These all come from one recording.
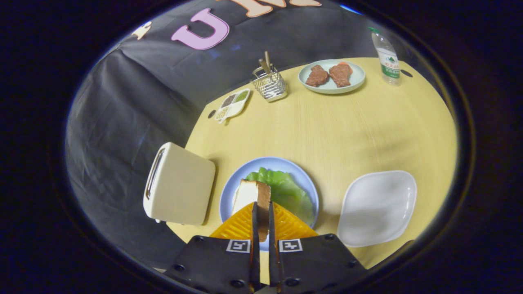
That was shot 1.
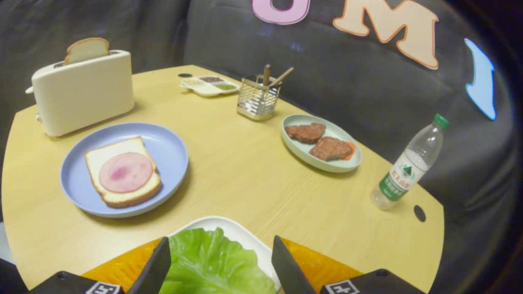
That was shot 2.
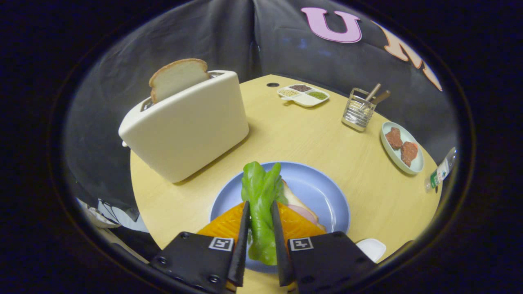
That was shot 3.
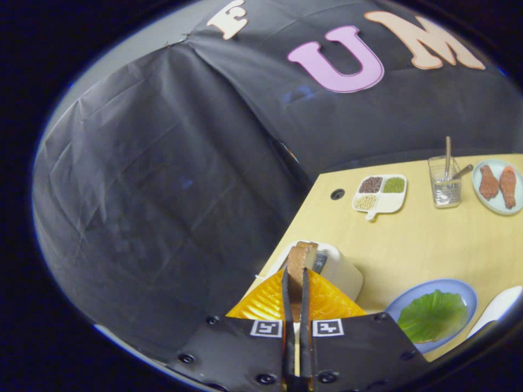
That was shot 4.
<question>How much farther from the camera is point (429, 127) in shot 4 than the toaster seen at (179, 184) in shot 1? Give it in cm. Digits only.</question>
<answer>9.4</answer>
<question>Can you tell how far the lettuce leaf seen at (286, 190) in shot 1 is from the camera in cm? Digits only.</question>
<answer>21.6</answer>
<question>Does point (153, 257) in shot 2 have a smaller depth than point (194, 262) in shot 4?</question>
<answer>Yes</answer>
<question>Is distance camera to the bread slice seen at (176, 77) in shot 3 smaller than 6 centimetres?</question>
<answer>No</answer>
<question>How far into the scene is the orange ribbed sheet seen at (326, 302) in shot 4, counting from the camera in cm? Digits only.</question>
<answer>8.2</answer>
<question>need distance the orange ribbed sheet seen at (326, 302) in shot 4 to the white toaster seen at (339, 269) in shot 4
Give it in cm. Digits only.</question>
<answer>16.6</answer>
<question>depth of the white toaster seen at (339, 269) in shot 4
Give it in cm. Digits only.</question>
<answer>22.1</answer>
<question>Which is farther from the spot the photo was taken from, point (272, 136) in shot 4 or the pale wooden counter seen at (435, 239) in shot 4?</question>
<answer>point (272, 136) in shot 4</answer>
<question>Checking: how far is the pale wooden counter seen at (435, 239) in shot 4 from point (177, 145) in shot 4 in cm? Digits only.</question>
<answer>88.0</answer>
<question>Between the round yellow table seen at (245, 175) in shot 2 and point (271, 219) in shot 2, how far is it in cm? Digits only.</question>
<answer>10.0</answer>
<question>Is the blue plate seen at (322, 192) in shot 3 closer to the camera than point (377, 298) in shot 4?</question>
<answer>Yes</answer>
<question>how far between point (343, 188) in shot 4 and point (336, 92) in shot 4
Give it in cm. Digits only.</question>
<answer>40.8</answer>
